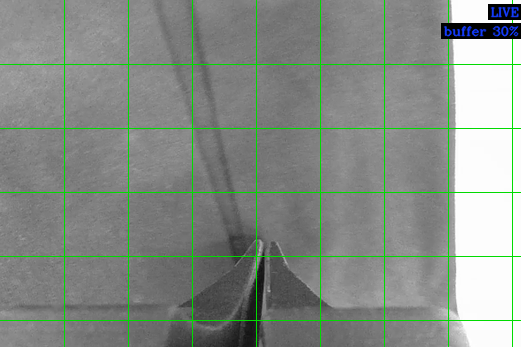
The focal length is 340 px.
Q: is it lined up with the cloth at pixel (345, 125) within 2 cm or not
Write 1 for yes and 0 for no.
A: 0
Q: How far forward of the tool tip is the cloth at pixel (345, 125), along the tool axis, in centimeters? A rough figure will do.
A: Something like 5 cm.
